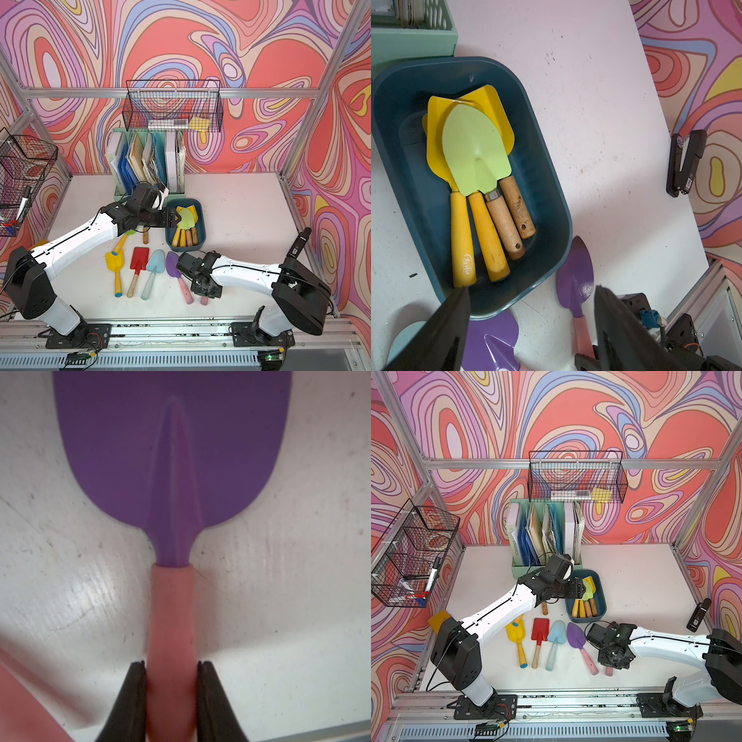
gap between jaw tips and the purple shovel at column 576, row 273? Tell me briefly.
About 25.6 cm.
